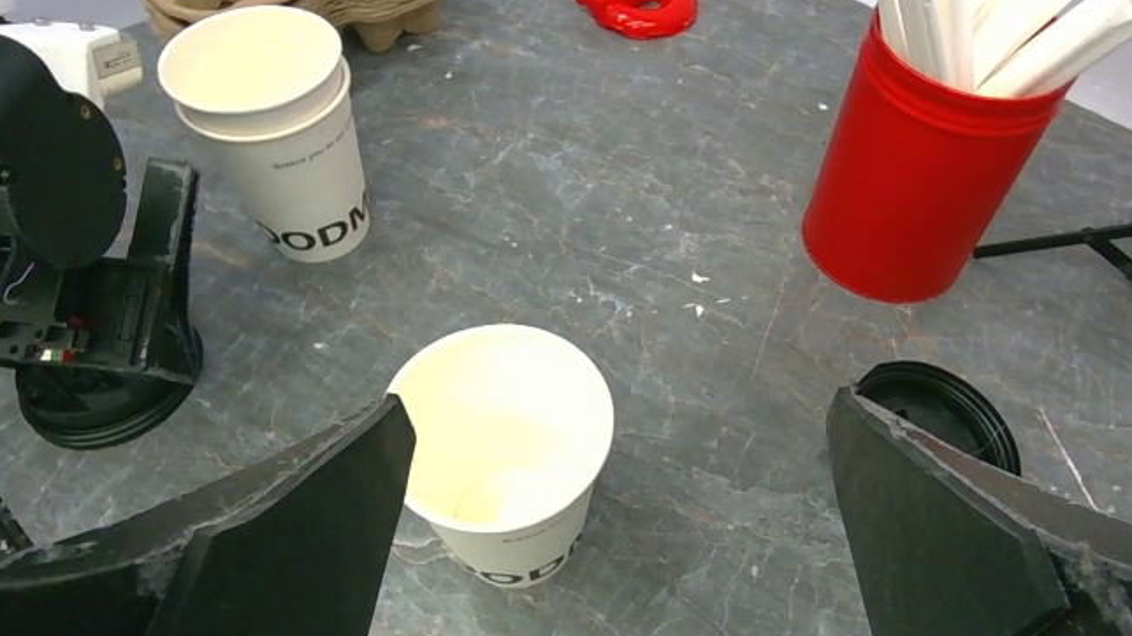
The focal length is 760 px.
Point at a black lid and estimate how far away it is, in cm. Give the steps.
Position in the image: (911, 387)
Edge pixels: (875, 367), (1014, 444)
Apparent span = sqrt((1014 - 875)^2 + (444 - 367)^2) = 159 px
Actual span ≈ 7.9 cm
Depth = focal length * actual span / apparent span = 760 * 7.9 / 159 = 37.8 cm
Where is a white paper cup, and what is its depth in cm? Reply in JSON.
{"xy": [501, 390], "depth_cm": 31.9}
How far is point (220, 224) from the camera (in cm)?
48.3
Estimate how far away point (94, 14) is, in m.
0.65
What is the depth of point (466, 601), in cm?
35.2
